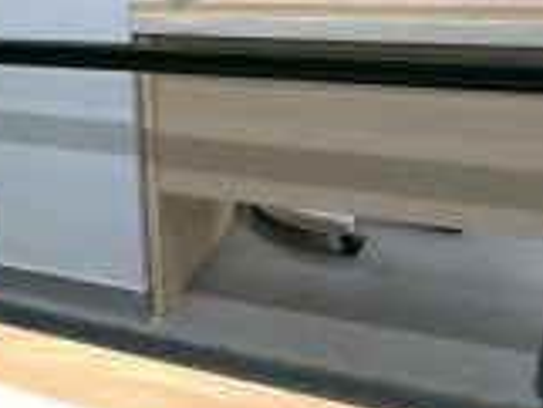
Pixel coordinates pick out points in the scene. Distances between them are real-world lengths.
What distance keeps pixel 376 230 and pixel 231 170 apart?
0.760 m

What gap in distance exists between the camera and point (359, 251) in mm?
2091

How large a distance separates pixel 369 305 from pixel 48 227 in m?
0.792

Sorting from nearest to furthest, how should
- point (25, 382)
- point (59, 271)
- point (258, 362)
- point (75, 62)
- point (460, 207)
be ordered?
point (25, 382) < point (75, 62) < point (460, 207) < point (258, 362) < point (59, 271)

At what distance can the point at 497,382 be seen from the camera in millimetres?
1597

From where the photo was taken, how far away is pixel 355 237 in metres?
2.065

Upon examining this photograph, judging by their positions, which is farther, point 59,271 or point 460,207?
point 59,271

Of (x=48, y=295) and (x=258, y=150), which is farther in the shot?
(x=48, y=295)

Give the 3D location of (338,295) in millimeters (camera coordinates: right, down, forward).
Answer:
(157, 225, 1879)

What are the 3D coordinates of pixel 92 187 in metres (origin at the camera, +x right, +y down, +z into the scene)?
(-0.405, -0.038, 1.623)

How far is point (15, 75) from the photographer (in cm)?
156.8

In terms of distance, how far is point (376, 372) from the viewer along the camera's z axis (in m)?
1.595

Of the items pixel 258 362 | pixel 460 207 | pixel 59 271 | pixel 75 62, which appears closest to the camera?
pixel 75 62

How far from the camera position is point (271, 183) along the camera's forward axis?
61.48 inches

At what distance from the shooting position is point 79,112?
5.128 feet

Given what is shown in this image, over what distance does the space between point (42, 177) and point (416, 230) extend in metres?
1.104

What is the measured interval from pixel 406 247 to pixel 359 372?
604mm

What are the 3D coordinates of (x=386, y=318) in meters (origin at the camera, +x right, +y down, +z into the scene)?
(0.255, 0.266, 1.785)

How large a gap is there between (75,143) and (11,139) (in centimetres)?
17.1

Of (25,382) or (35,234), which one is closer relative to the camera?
(25,382)

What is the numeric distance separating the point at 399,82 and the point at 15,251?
1.098m

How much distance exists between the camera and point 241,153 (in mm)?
1548

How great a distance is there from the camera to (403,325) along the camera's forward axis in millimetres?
1769
